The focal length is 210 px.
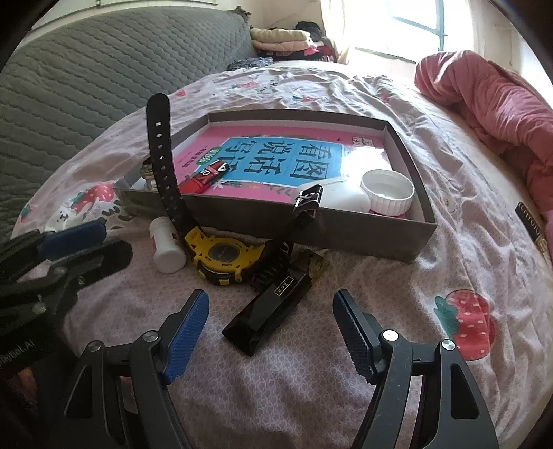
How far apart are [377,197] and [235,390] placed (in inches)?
6.48

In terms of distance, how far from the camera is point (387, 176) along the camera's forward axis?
0.553 feet

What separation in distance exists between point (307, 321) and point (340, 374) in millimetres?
40

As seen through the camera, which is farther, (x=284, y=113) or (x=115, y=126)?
(x=115, y=126)

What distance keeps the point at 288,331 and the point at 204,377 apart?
0.058 m

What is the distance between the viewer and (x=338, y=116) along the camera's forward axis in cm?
27.2

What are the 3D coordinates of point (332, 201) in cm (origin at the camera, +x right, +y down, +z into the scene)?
(4.2, -2.5, 14.5)

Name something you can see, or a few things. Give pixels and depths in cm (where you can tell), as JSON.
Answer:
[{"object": "metal cap", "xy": [148, 173]}, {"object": "white lid", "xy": [387, 193], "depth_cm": 16.1}, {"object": "white case", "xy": [340, 199], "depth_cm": 14.7}, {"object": "yellow watch", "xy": [224, 257], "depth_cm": 15.3}, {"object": "black box", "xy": [273, 311], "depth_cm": 11.4}]

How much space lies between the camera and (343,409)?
8.0cm

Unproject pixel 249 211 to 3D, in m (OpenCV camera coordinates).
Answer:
(-0.016, -0.018, 0.146)

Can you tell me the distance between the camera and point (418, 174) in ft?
0.501

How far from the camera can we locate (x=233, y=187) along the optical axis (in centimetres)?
20.2

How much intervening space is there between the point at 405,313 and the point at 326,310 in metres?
0.056

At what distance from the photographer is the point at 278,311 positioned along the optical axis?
11.8 centimetres

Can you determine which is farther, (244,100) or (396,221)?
(244,100)

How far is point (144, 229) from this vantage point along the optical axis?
0.181 metres

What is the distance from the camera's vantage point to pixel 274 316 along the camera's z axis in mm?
115

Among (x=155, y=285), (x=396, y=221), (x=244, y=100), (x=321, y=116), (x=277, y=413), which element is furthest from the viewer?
(x=244, y=100)
